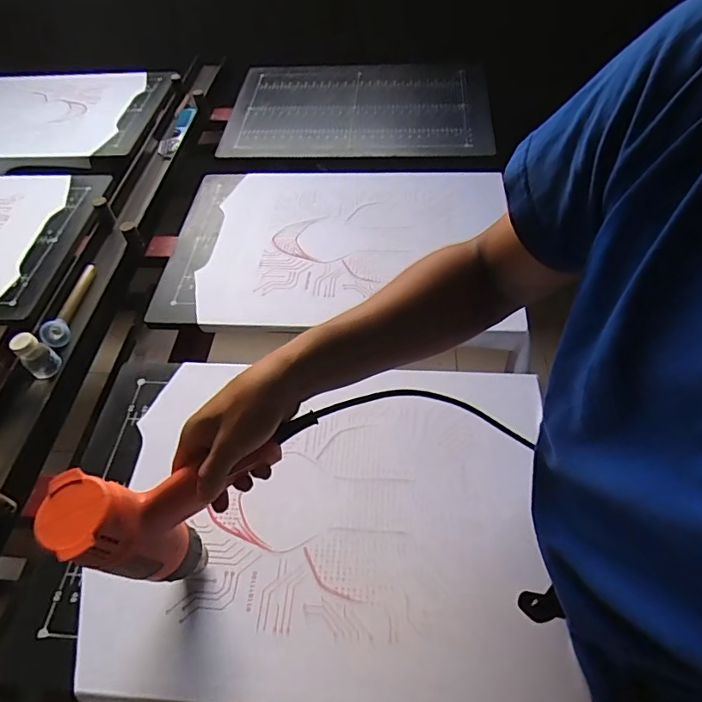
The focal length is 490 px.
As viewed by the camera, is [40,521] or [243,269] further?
[243,269]

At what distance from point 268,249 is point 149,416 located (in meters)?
0.374

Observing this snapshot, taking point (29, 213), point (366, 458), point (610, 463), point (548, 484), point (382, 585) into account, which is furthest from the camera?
point (29, 213)

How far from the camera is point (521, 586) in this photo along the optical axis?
51.9cm

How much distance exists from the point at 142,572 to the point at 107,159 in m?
0.992

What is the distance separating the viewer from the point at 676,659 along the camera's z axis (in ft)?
0.982

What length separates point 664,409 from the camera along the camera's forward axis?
0.908ft

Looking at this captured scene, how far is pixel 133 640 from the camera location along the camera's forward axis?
1.714ft

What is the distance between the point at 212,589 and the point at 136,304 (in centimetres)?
67.1

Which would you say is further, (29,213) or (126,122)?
(126,122)

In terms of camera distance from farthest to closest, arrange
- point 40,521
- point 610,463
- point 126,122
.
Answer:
1. point 126,122
2. point 40,521
3. point 610,463

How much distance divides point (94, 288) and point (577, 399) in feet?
2.664

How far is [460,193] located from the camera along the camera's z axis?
968 millimetres

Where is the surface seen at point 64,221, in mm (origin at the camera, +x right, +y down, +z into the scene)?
(-569, -257, 976)

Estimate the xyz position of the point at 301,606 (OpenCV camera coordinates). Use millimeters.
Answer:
(-53, 274, 529)

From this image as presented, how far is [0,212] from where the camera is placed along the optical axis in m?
1.017

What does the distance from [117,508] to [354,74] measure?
128.2 centimetres

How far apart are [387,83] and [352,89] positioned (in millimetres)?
92

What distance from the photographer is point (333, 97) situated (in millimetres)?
1256

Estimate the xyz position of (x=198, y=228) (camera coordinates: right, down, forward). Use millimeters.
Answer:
(-293, -235, 944)

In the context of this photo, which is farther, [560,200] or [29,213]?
[29,213]

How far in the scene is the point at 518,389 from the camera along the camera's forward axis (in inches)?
27.61

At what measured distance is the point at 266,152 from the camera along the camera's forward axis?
3.636 ft
